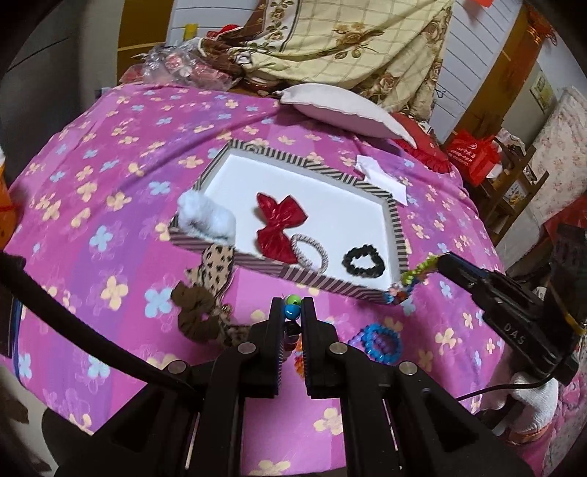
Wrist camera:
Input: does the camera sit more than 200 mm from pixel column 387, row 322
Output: yes
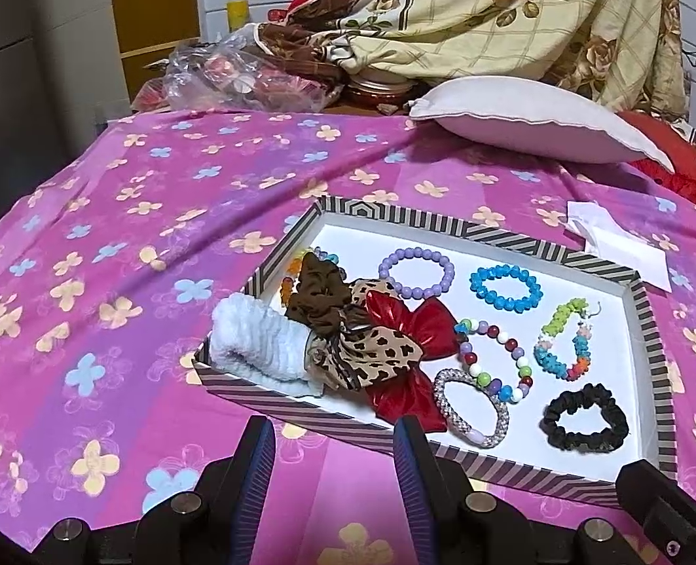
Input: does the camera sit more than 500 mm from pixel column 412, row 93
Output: yes
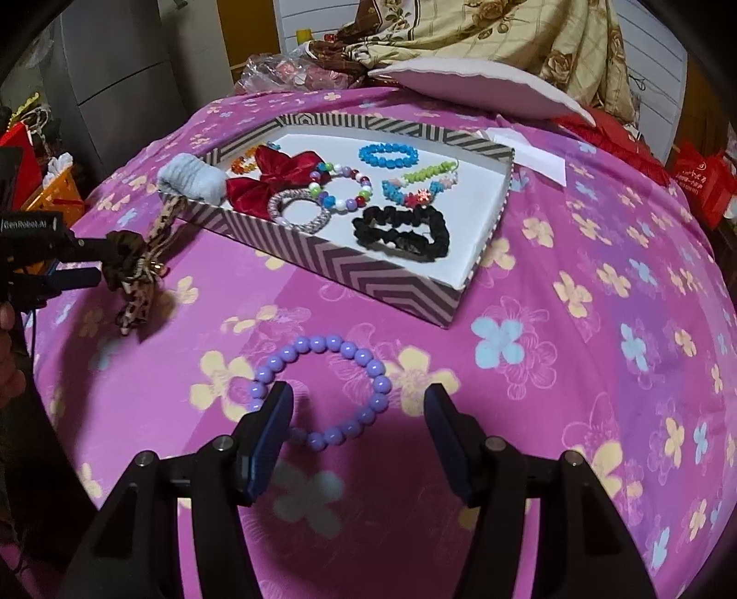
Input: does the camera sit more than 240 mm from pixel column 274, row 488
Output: no
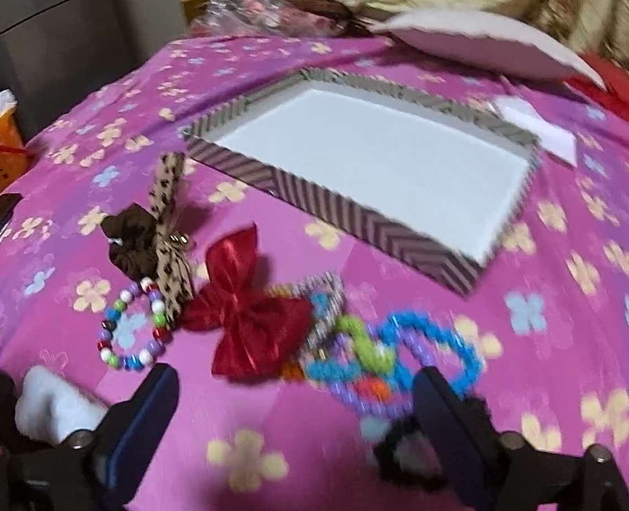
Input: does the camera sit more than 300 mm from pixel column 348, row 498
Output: no
